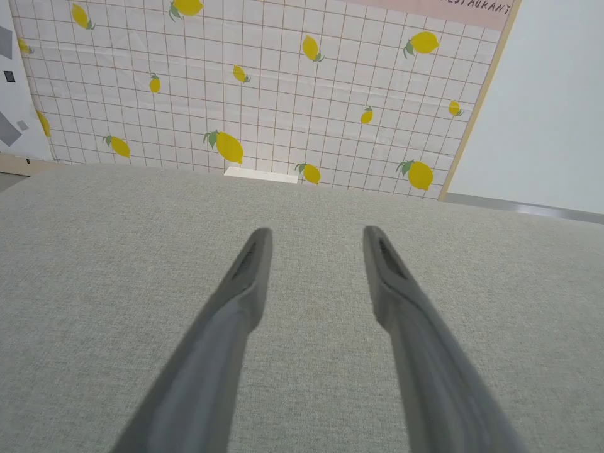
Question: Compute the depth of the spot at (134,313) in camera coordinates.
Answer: Its depth is about 8.8in.

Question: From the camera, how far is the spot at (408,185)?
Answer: Estimated at 37.5in.

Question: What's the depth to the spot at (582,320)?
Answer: 10.4in, roughly.

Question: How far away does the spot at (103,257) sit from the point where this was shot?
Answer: It's about 10.5in away.

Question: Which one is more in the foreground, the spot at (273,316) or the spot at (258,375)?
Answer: Closer: the spot at (258,375)

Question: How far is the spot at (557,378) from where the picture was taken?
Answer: 8.4in from the camera.

